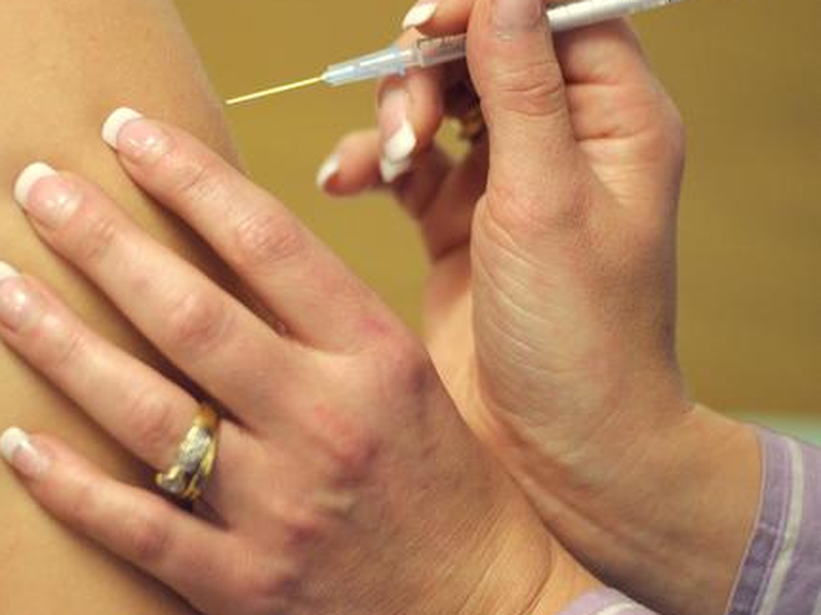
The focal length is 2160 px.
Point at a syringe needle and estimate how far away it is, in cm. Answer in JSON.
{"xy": [271, 92], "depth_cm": 50.2}
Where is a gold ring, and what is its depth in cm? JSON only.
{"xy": [193, 457], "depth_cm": 44.0}
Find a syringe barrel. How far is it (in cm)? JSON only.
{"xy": [566, 16], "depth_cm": 50.4}
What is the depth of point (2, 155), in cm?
43.4
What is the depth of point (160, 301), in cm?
43.5
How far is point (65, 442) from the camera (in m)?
0.437
